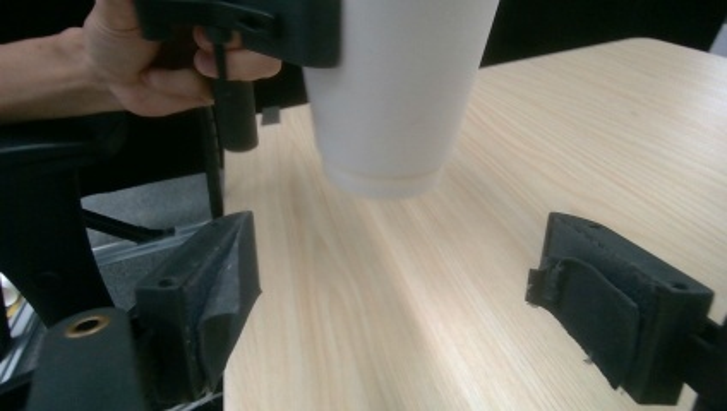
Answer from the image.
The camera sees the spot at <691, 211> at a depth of 0.248 m.
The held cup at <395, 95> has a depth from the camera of 0.137 m.
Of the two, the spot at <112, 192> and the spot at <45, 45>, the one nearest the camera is the spot at <45, 45>.
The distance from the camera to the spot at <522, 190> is 0.280 m.
